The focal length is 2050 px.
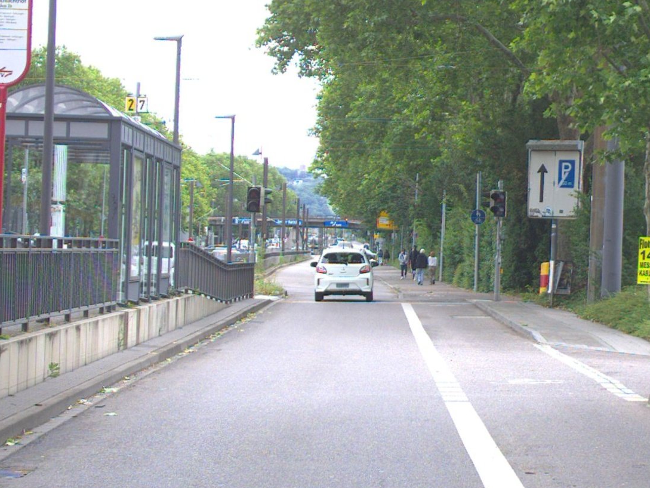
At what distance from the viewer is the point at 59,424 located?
57.6ft

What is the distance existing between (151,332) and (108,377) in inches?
250

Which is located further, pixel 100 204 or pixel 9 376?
pixel 100 204

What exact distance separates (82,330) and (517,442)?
7.32 m

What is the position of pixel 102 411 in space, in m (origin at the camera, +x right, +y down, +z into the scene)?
(-2.05, 1.54, 18.99)

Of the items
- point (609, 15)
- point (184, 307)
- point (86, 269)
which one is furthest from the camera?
point (609, 15)

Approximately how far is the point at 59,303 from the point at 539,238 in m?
44.2

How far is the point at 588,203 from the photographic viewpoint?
52510 mm

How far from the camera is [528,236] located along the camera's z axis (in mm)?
66139

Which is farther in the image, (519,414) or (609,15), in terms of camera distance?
(609,15)

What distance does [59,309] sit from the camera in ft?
70.5

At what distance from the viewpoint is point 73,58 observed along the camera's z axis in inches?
893

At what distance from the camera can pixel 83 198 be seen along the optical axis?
27474 millimetres

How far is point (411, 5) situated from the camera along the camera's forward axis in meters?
56.8

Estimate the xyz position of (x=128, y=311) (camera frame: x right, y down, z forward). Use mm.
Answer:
(-2582, 880, 26979)

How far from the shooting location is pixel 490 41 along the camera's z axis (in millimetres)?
57782

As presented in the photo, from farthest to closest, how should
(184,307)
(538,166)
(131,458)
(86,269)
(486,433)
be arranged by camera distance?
(538,166), (184,307), (86,269), (486,433), (131,458)

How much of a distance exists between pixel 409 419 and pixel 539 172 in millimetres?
45176

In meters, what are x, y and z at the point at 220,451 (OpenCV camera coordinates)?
(-0.78, 1.54, 15.35)

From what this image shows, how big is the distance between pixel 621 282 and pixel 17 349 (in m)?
30.2

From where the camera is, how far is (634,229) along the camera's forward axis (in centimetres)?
4691

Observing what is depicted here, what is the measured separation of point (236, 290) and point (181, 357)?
17.6 metres
